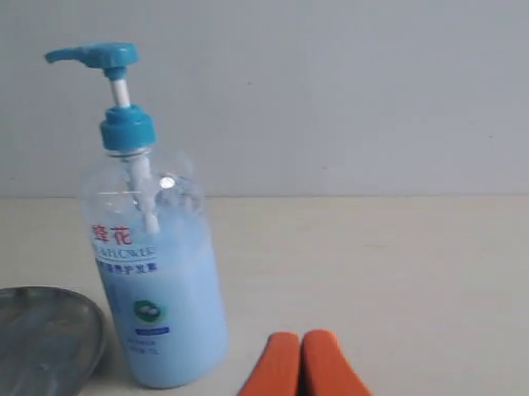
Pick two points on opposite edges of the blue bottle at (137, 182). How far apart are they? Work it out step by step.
Physical size ≈ 25.7 cm
Edge pixels: (103, 43), (188, 383)
Size in pixels = √((188 − 103)² + (383 − 43)²) = 350 px
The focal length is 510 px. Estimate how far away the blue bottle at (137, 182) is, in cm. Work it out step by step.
Distance = focal length × physical size / size in pixels = 510 × 25.7 / 350 = 37.4 cm
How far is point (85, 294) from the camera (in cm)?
55.2
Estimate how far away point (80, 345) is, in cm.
47.0
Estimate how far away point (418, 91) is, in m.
0.619
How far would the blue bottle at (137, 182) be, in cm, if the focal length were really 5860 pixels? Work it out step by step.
Distance = focal length × physical size / size in pixels = 5860 × 25.7 / 350 = 430.3 cm
